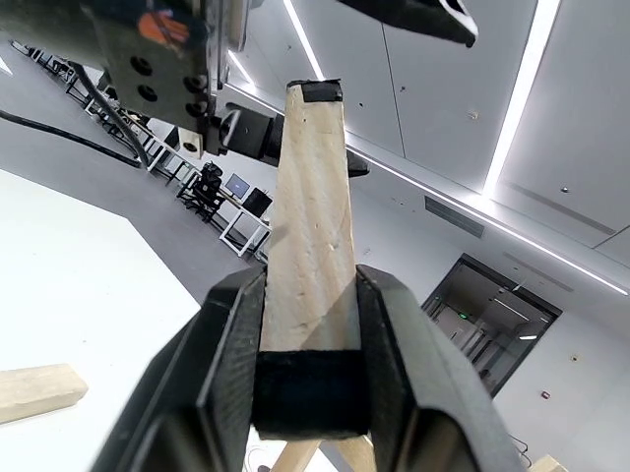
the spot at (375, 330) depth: 7.0 cm.
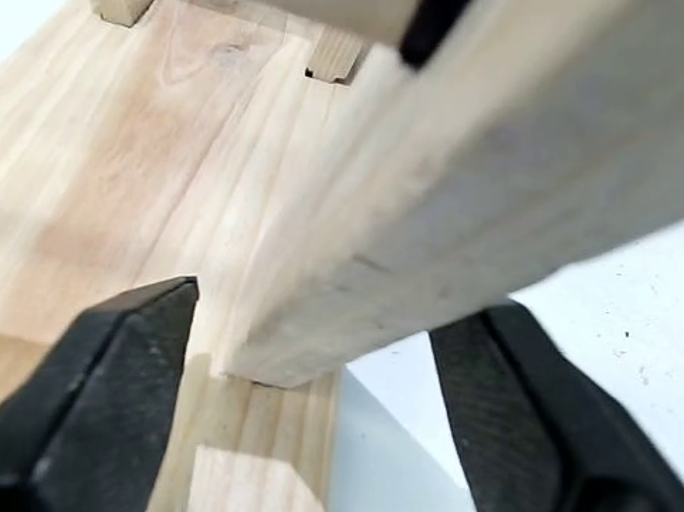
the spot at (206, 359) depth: 12.8 cm.
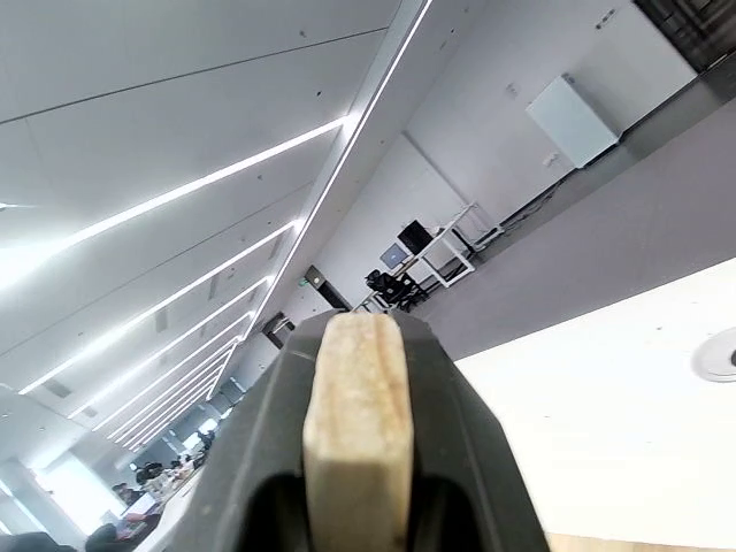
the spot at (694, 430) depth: 22.3 cm.
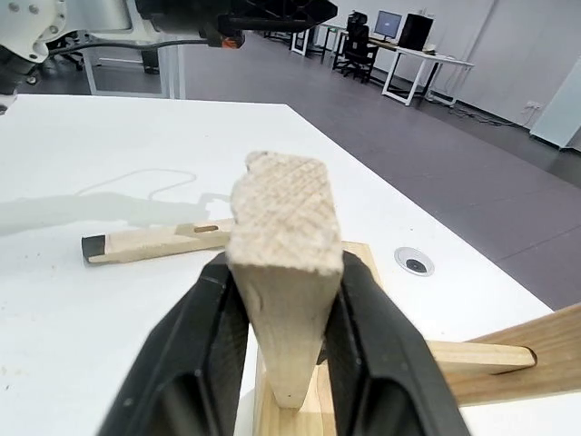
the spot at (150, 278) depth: 29.3 cm.
